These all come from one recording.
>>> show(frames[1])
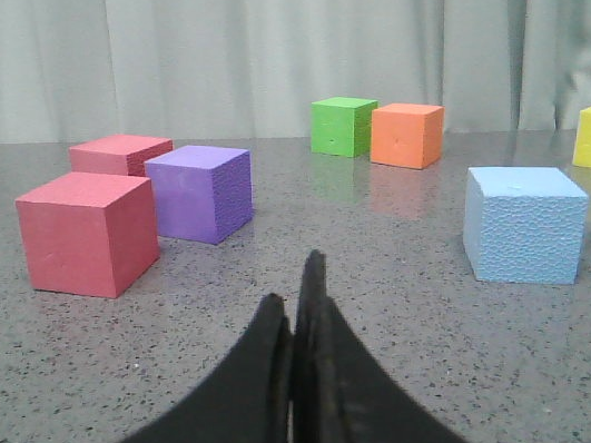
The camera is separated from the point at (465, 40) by 0.71 m.
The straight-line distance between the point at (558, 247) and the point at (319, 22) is 0.49 m.
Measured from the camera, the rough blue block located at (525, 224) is 0.33 m away.
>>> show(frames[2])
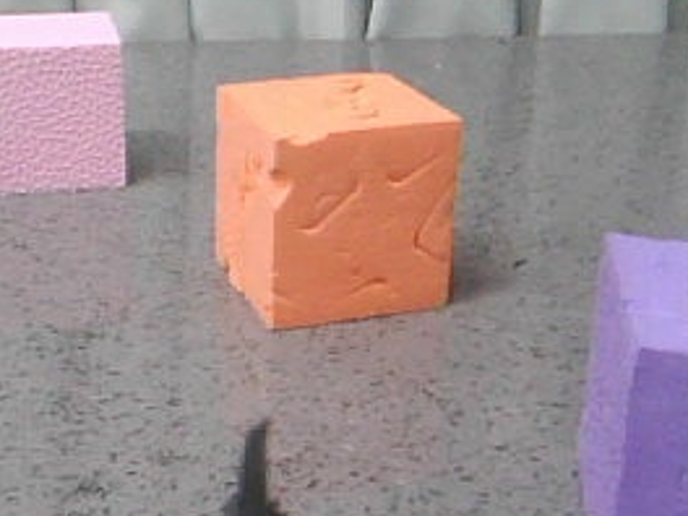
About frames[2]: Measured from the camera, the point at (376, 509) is 0.30 m away.
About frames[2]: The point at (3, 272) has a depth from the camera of 0.43 m.
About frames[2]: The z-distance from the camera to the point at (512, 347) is 0.39 m.
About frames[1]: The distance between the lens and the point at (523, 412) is 0.24 m.
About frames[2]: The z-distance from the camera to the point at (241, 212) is 0.41 m.
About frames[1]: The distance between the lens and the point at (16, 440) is 0.23 m.
